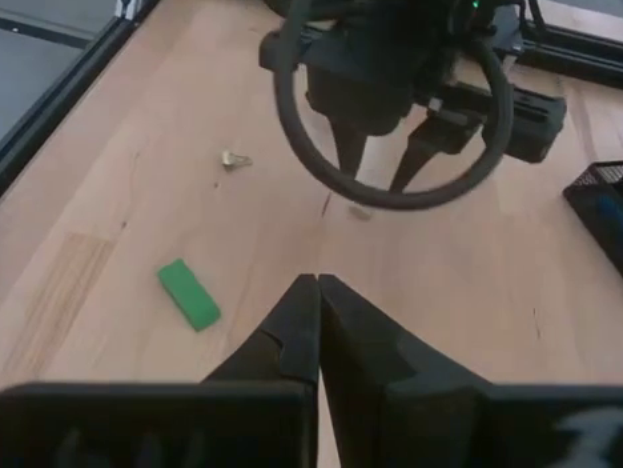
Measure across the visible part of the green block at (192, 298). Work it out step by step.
Actual size ≈ 4.9 cm
Edges: (169, 266), (211, 325)
Size in pixels = √((211 − 169)² + (325 − 266)²) = 72 px
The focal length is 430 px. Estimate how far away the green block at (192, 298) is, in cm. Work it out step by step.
Distance = focal length × actual size ÷ size in pixels = 430 × 4.9 ÷ 72 = 29.3 cm
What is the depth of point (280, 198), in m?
0.343
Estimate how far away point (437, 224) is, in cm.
34.7
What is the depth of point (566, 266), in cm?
33.9
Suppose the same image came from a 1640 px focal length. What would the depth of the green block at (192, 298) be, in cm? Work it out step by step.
Distance = focal length × actual size ÷ size in pixels = 1640 × 4.9 ÷ 72 = 111.6 cm
